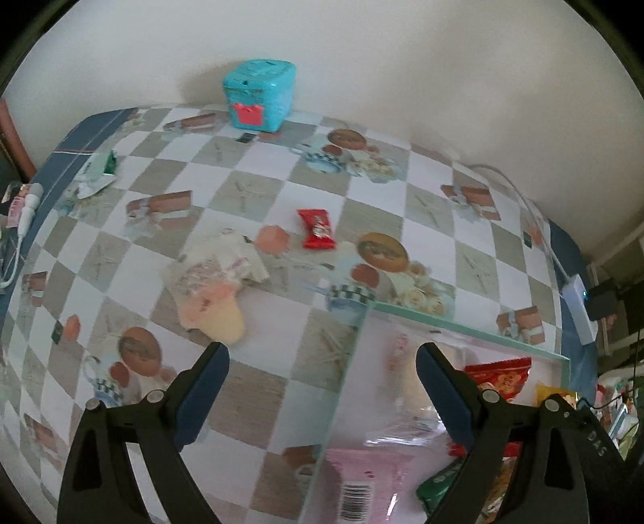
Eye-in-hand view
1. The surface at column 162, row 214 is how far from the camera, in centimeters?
21.8 centimeters.
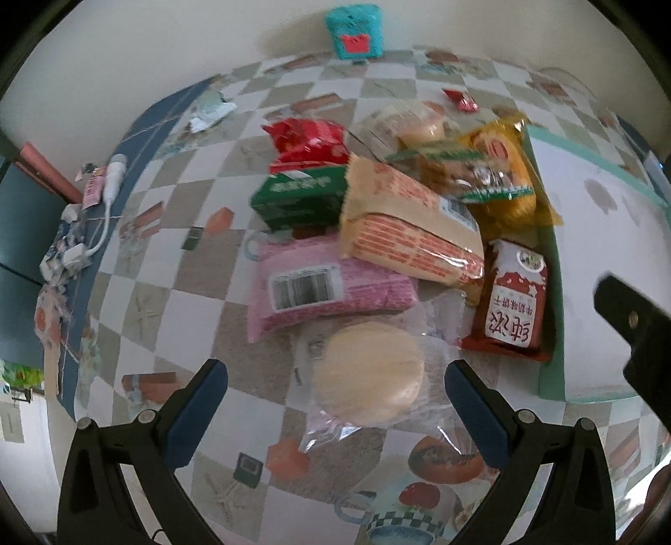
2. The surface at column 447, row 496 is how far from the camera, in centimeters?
11.4 centimeters.
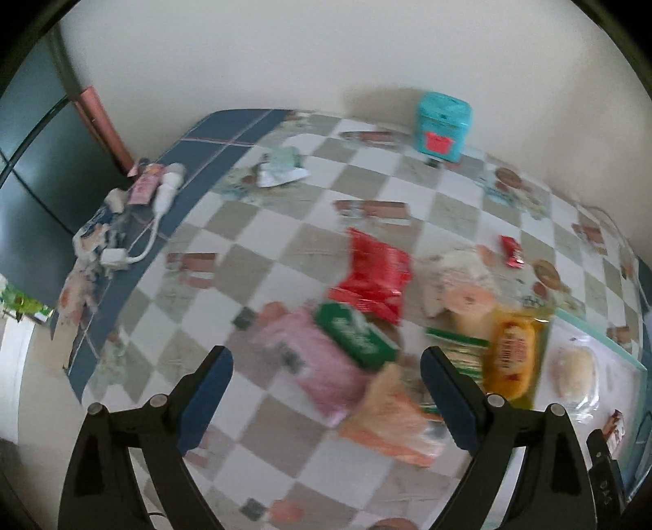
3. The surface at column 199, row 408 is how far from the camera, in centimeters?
7.4 centimeters.
